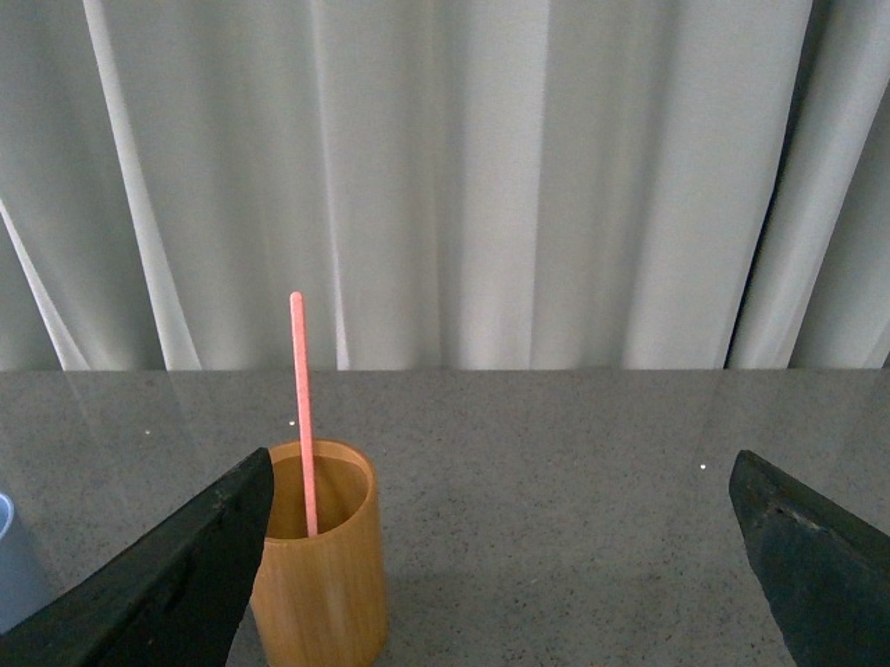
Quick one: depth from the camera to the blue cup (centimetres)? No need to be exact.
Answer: 33 centimetres
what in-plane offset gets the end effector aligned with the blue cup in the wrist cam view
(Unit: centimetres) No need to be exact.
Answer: Left 26 centimetres / down 22 centimetres
